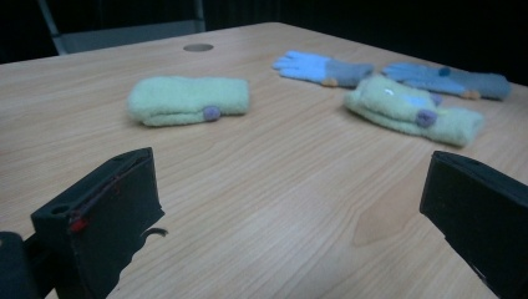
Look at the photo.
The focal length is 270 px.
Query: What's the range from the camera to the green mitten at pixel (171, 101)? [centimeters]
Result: Depth: 24.2 centimeters.
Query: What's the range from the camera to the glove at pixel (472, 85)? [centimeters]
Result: Depth: 31.1 centimeters.
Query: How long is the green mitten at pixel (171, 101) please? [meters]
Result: That's around 0.106 meters.
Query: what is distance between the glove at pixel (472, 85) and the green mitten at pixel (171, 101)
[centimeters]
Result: I'd say 33.4 centimeters.
